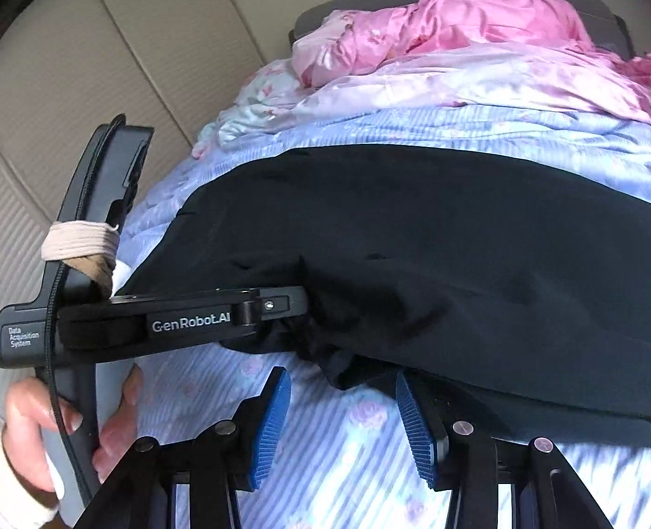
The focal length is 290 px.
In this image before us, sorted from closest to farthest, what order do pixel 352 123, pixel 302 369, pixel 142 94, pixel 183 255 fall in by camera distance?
pixel 302 369, pixel 183 255, pixel 352 123, pixel 142 94

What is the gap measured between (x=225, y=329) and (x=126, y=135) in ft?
0.30

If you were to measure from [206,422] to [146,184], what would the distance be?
1.47 meters

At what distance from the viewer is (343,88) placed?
0.39m

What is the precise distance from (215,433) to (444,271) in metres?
0.16

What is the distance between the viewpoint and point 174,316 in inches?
3.55

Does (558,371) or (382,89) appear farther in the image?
(382,89)

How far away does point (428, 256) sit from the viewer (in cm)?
18.4

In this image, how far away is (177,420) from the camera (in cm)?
19.9

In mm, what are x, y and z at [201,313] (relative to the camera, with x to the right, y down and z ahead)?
(-46, 17, 98)

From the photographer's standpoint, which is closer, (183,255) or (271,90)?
(183,255)

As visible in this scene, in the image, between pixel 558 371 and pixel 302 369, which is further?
pixel 302 369

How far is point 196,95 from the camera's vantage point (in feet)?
4.52

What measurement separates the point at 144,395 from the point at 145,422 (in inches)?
1.18

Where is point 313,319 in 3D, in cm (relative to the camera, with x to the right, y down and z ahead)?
(-0.7, 3.3, 17.2)

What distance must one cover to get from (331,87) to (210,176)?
254 mm

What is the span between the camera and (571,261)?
13.7cm

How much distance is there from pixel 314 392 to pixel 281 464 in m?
0.05

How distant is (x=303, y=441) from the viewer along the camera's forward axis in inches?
6.05

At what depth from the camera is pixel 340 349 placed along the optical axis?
154 mm

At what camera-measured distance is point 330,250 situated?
0.21 m

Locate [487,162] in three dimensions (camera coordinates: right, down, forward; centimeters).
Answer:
(13.6, -9.2, 20.7)

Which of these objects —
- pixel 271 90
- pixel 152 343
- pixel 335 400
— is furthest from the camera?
pixel 271 90
